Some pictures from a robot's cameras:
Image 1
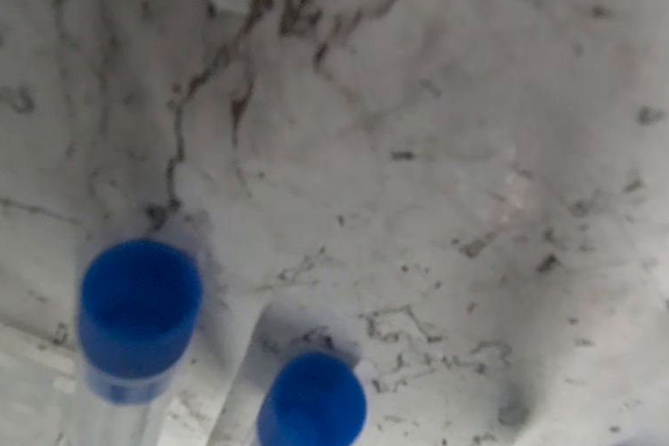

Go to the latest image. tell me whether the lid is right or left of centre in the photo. left
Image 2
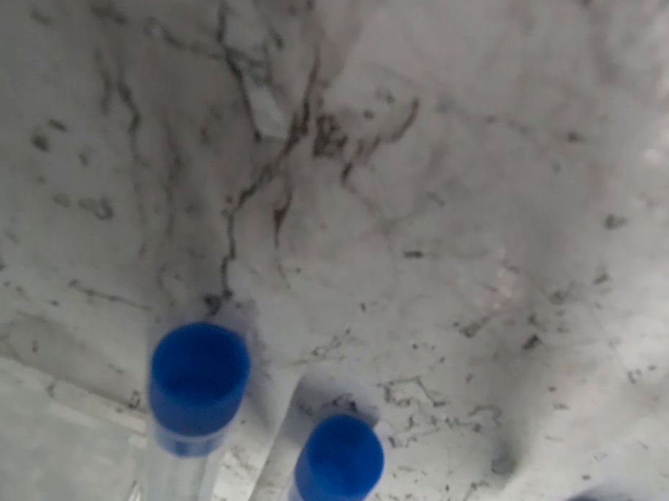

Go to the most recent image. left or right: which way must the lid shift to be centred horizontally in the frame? right
